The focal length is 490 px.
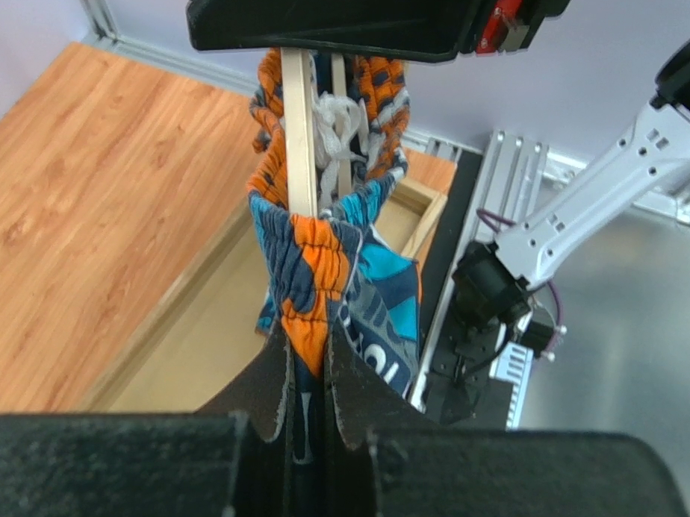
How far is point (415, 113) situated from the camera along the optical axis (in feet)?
2.610

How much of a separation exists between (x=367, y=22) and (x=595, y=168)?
1.221 feet

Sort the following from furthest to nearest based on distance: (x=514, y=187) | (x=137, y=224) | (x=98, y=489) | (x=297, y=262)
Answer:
1. (x=514, y=187)
2. (x=137, y=224)
3. (x=297, y=262)
4. (x=98, y=489)

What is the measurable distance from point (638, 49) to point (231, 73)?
2.022ft

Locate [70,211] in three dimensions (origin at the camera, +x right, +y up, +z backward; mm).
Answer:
(-397, 68, -674)

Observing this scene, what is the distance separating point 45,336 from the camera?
59.3 centimetres

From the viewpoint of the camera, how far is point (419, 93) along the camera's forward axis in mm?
763

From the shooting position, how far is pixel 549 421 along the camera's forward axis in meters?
0.594

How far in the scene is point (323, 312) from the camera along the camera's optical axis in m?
0.123

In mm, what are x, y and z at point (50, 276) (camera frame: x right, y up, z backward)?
(-399, -24, -628)

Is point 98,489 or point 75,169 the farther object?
point 75,169

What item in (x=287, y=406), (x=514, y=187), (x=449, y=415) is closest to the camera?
(x=287, y=406)

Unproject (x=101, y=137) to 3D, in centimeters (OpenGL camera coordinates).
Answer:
(-38.1, 18.9, -73.5)

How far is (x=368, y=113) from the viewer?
0.174 meters

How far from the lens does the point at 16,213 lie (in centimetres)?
66.5

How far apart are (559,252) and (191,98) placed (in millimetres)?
608

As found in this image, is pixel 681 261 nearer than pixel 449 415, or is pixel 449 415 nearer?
pixel 449 415

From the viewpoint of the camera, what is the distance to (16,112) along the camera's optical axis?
0.746 metres

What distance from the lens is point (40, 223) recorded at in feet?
2.173

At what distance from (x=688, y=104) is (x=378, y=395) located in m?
0.429

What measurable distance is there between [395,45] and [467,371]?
51.2 centimetres

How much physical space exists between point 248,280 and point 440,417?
29.7 cm

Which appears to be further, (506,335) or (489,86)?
(489,86)
